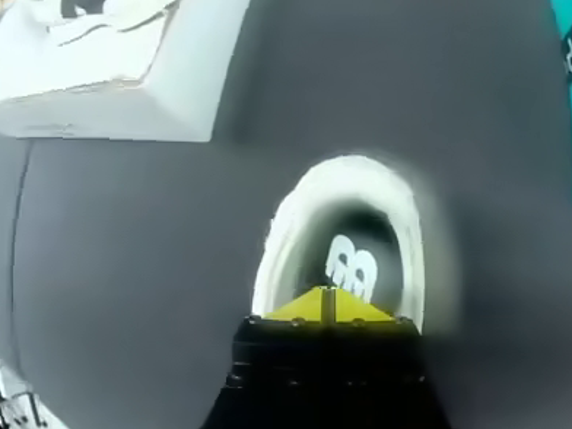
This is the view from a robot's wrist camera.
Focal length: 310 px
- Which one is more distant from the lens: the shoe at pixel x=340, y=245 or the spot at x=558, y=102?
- The spot at x=558, y=102.
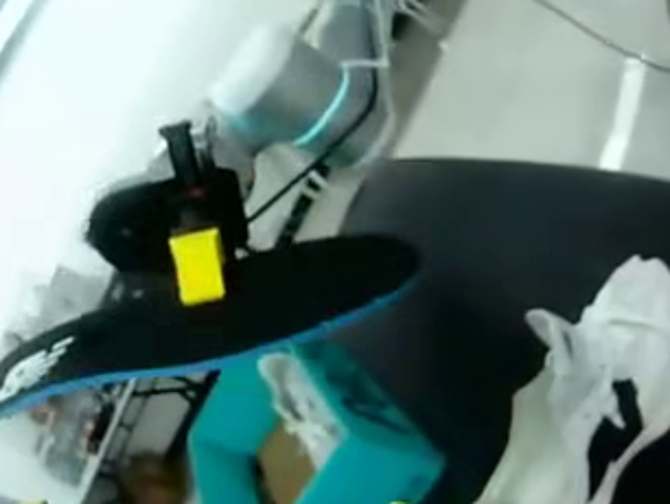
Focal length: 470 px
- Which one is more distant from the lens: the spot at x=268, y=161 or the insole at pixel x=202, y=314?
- The spot at x=268, y=161.
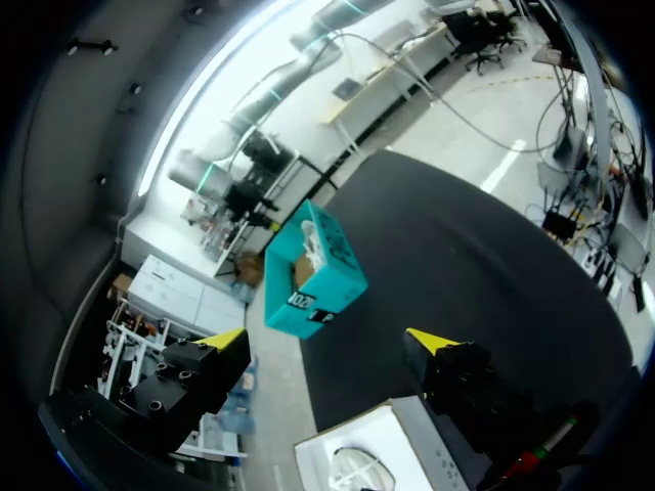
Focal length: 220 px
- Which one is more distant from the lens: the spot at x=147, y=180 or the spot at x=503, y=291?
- The spot at x=147, y=180.
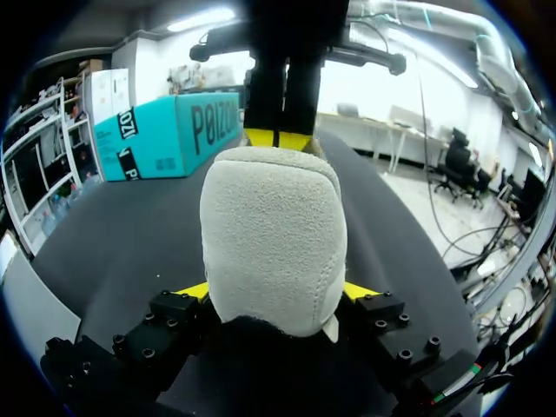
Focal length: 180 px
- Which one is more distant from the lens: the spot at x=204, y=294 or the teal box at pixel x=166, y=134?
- The teal box at pixel x=166, y=134.
